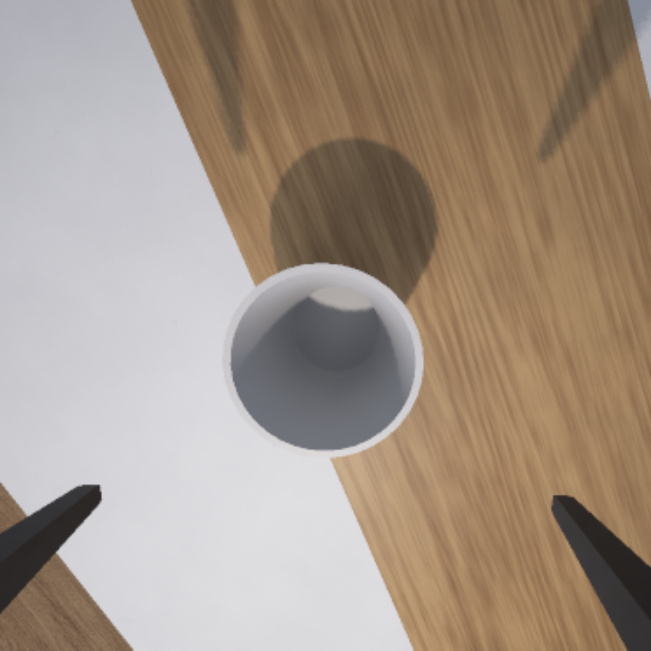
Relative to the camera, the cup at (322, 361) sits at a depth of 10.1 inches.
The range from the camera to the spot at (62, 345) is 10.8 inches.
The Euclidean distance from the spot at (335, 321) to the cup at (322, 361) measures 0.9 inches.
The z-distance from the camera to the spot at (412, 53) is 9.1 inches.
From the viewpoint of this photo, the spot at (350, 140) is 9.5 inches away.
